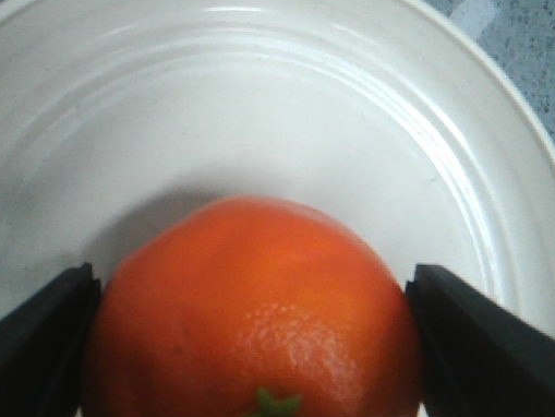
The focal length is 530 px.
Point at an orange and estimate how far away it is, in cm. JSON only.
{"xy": [253, 338], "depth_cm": 8.7}
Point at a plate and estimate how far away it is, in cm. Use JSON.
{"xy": [160, 79], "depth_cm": 15.1}
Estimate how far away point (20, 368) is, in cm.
7.8
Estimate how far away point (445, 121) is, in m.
0.173
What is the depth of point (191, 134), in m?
0.155
